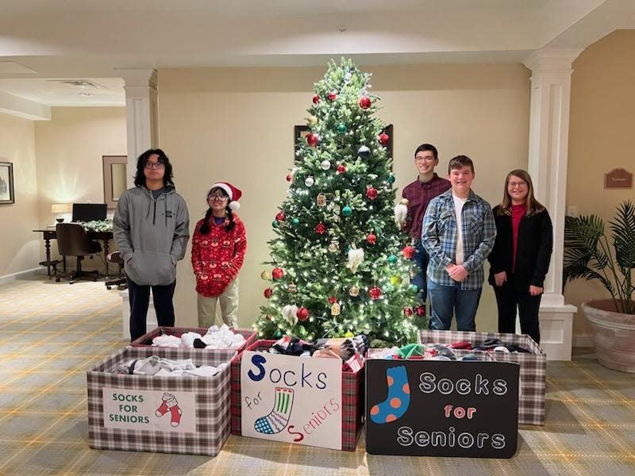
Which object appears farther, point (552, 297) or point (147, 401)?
point (552, 297)

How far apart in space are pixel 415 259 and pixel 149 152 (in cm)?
187

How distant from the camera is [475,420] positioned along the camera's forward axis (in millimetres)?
2301

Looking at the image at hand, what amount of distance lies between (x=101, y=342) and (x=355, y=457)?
2665mm

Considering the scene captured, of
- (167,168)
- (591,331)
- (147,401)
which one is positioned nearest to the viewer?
(147,401)

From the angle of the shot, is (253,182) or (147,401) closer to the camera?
(147,401)

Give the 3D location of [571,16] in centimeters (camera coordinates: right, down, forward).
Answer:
(150, -131, 306)

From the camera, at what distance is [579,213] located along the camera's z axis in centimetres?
399

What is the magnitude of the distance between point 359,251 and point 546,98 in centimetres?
182

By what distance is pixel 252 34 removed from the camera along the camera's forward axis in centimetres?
374

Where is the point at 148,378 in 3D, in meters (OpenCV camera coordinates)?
(-0.76, 0.63, 2.31)

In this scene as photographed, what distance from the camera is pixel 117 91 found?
666 centimetres

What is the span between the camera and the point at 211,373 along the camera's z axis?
250cm

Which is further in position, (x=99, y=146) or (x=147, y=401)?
(x=99, y=146)

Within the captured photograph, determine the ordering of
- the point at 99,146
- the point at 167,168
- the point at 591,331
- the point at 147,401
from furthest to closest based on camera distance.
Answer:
1. the point at 99,146
2. the point at 591,331
3. the point at 167,168
4. the point at 147,401

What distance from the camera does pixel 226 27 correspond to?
374 cm

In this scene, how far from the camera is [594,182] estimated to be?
13.0ft

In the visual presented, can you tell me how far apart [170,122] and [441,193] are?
2.27 meters

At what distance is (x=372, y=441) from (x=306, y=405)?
0.34 m

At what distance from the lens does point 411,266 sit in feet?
10.9

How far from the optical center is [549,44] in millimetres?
3467

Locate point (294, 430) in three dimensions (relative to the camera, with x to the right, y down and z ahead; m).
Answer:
(-0.11, 0.91, 2.44)

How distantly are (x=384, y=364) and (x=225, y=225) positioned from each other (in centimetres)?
154
